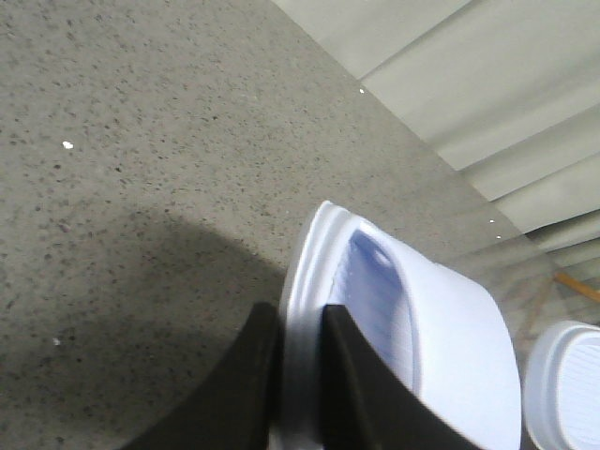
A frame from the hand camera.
Tell me the distance from the camera to pixel 450,82.
A) 54 cm B) 24 cm C) 16 cm D) 36 cm
A)
Checking: how far is pixel 2,419 from pixel 260,361?
A) 6 cm B) 12 cm
B)
Pixel 260,361 vs pixel 112,181: is the first one farther from the camera?
A) No B) Yes
A)
Where along the depth axis is pixel 556,211, counting from the camera?
A) 44 cm B) 84 cm
B)
Next: pixel 201,247 or pixel 117,271, which is closer to the camera?
A) pixel 117,271 B) pixel 201,247
A)
Judging from the image, how far is pixel 556,211 from pixel 112,181?
A) 83 cm B) 54 cm
A)
